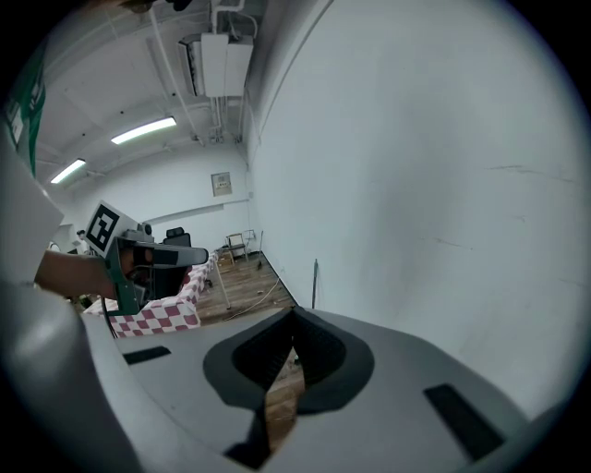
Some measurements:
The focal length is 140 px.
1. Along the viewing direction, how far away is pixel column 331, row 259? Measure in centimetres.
72.0 centimetres
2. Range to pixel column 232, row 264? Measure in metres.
3.082 metres
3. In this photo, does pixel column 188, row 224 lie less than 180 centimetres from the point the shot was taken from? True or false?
False
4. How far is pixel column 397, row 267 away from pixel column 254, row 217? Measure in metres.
3.179 metres
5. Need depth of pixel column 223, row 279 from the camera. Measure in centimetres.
238.4 centimetres
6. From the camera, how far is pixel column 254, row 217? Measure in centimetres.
321.6 centimetres
